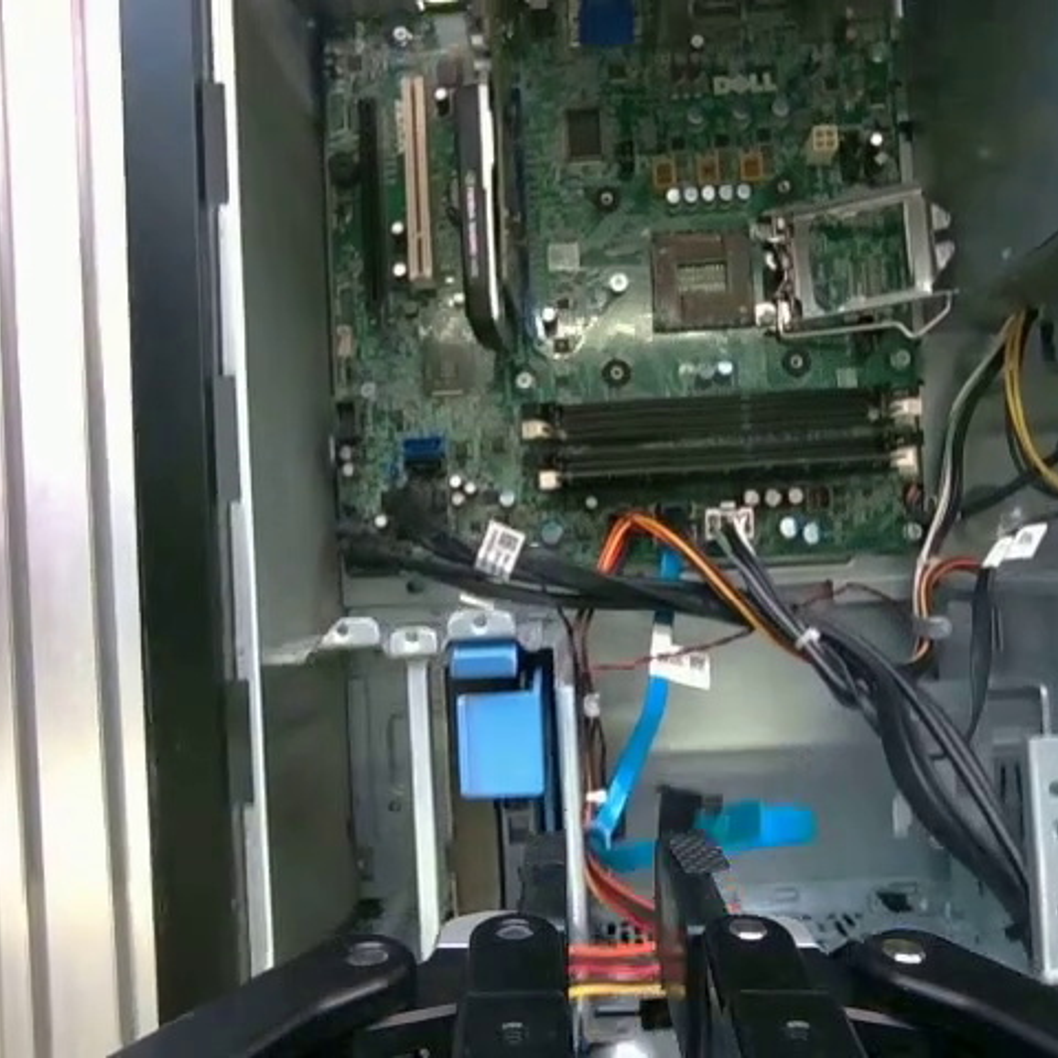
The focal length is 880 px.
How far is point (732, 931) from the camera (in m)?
0.114
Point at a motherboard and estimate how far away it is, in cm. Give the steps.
Position in the image: (635, 243)
Edges: (331, 279), (931, 279)
Size in pixels = 931 - 331 = 600 px
True size ≈ 24.4 cm
Distance = focal length * true size / size in pixels = 880 * 24.4 / 600 = 35.8 cm
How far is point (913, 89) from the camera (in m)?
0.366
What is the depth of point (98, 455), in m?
0.395
